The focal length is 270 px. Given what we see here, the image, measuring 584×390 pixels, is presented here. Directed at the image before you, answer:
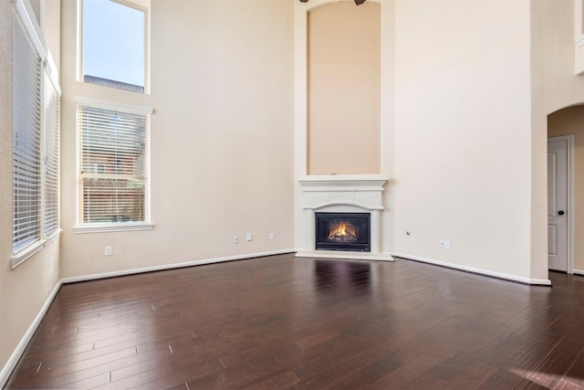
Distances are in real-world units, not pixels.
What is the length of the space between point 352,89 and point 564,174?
11.5ft

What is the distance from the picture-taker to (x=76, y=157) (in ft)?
11.3

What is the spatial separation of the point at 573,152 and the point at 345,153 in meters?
3.28

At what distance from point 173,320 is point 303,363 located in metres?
1.30

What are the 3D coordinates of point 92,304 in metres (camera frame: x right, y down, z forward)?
(-2.03, 1.11, 2.76)

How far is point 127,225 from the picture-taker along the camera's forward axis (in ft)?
12.3

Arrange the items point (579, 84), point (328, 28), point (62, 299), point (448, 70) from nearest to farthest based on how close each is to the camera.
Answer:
point (62, 299) < point (579, 84) < point (448, 70) < point (328, 28)

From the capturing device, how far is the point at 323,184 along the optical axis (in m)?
5.16

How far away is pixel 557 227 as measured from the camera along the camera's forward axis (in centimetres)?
400

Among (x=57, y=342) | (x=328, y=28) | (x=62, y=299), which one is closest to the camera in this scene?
(x=57, y=342)

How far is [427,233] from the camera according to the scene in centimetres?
448

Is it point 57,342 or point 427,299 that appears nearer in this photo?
point 57,342

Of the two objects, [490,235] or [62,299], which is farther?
[490,235]

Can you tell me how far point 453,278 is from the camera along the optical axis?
366 centimetres

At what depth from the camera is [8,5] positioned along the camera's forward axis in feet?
5.57

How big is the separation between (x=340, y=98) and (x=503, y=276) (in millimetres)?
3861

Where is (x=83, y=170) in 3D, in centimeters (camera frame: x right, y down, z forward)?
(-270, -32, 352)

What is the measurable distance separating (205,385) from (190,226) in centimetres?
297

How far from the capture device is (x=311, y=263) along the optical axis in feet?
14.7

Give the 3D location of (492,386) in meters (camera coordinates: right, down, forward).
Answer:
(1.16, 1.11, 1.57)

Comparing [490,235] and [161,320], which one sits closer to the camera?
[161,320]

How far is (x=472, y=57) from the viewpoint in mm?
3941

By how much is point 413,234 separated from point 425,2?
3.88 m
